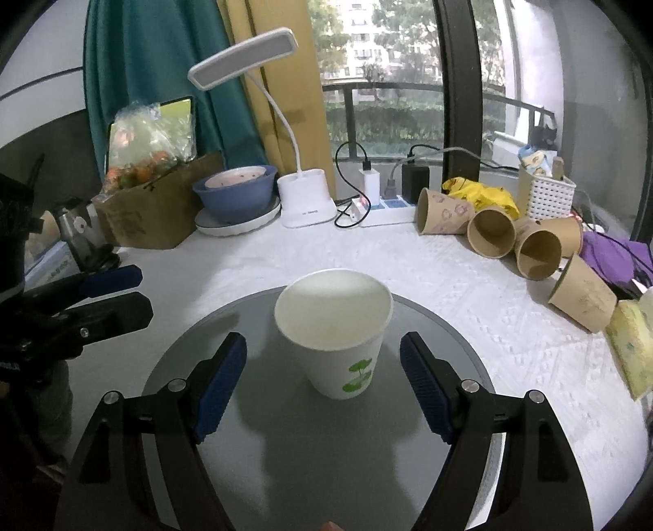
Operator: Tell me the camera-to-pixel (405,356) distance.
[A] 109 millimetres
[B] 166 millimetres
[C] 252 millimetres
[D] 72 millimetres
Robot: A
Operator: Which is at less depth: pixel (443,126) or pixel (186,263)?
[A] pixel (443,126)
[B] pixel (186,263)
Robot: B
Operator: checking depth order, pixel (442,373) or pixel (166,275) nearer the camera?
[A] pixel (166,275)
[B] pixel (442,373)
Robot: B
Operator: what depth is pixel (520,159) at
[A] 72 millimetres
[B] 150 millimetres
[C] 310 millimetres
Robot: C
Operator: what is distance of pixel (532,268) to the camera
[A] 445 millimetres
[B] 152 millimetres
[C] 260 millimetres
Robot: C
